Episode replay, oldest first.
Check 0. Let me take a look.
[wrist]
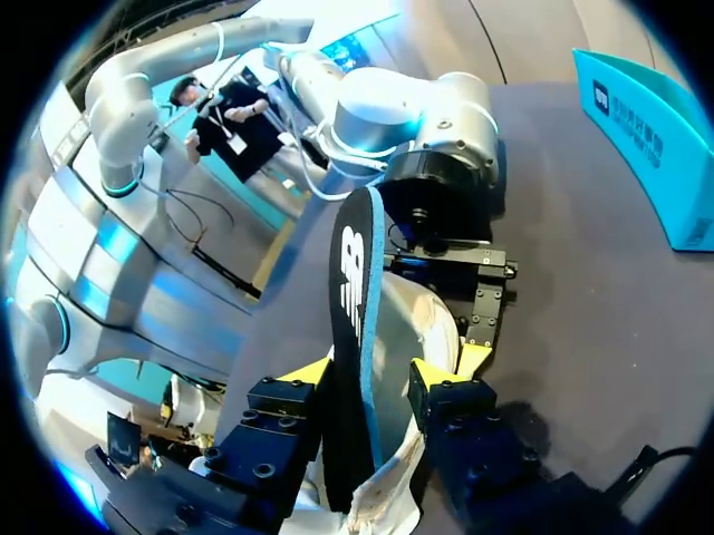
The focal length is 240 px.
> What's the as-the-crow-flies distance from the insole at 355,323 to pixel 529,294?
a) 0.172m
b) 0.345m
a
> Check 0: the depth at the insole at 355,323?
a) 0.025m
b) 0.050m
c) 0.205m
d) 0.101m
d
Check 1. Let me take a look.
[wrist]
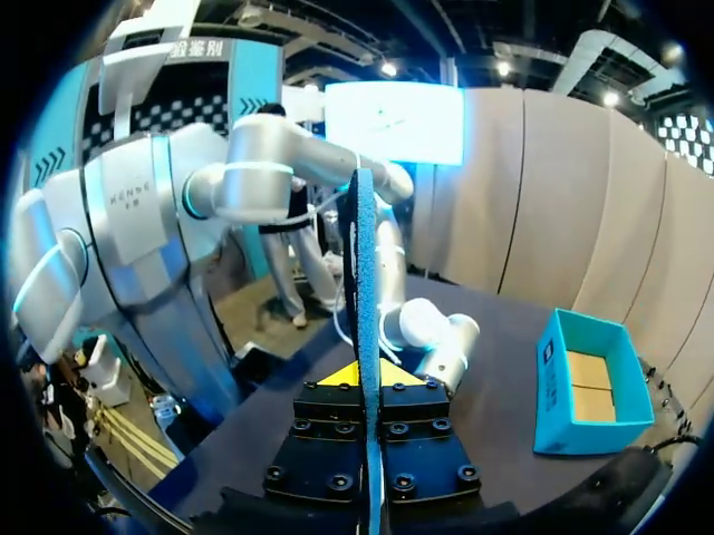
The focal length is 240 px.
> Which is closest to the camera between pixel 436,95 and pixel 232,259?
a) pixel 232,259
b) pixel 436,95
b
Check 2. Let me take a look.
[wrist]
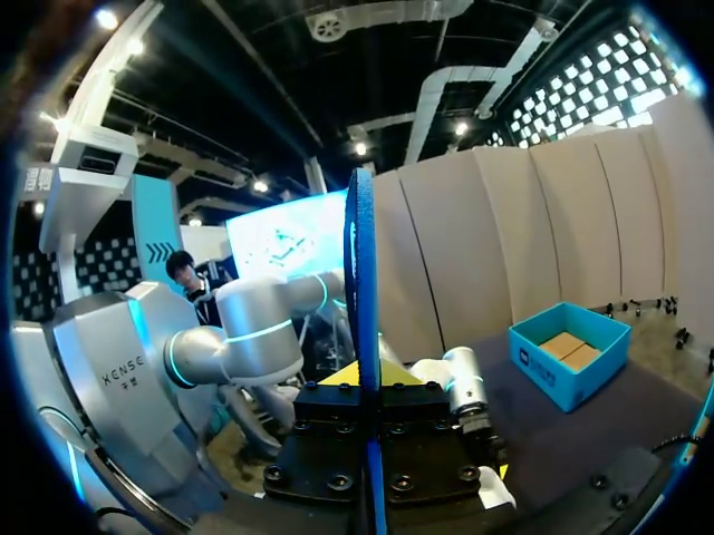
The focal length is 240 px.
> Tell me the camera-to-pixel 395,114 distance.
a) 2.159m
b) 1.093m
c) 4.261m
c
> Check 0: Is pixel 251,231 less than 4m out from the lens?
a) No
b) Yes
b
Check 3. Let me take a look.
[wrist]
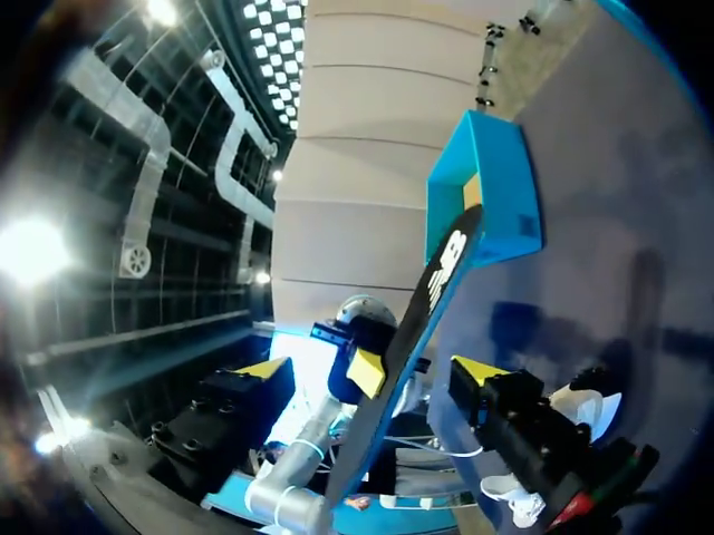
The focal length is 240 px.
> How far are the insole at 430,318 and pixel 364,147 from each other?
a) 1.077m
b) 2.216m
b
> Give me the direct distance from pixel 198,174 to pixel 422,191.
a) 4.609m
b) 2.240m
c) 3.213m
a
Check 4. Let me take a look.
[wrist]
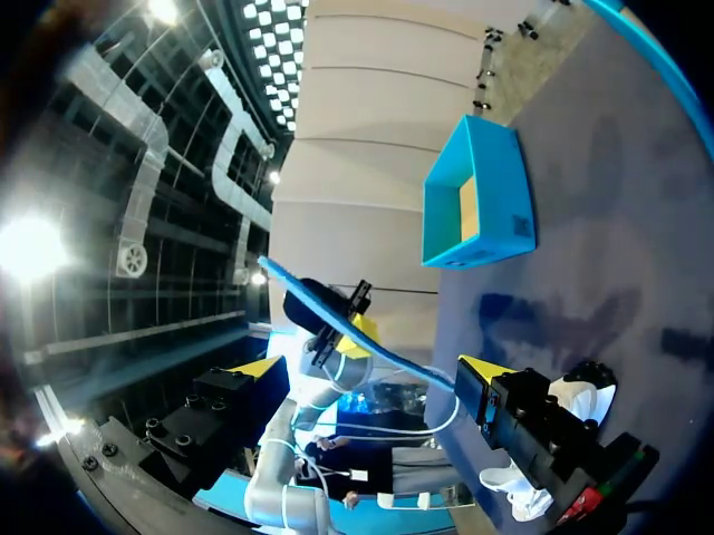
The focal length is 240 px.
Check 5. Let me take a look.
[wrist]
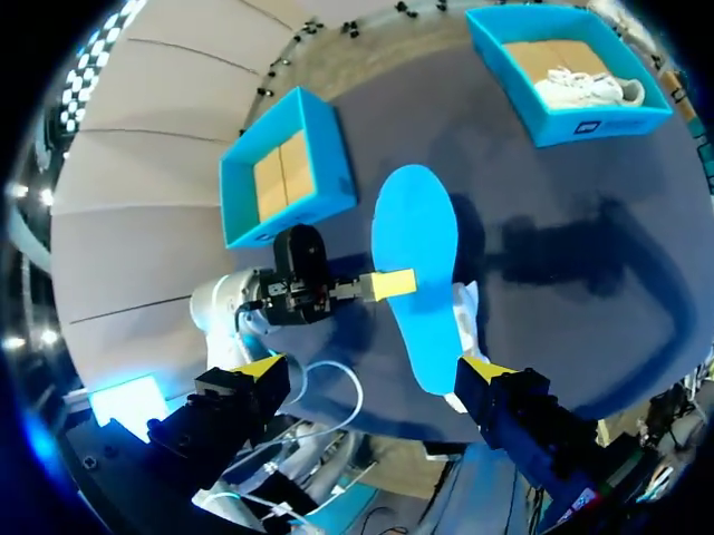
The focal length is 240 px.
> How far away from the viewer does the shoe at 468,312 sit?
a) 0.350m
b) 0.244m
a
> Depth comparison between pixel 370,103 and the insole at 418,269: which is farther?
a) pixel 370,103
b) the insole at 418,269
a
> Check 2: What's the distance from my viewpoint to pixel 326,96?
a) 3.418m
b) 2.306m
a
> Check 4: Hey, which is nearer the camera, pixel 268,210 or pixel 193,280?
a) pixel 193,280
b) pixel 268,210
a
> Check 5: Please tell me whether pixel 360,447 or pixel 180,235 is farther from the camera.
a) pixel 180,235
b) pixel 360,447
b
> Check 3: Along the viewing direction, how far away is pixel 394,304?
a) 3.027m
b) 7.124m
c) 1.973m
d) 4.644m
c
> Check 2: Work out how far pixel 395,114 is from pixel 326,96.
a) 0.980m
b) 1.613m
b
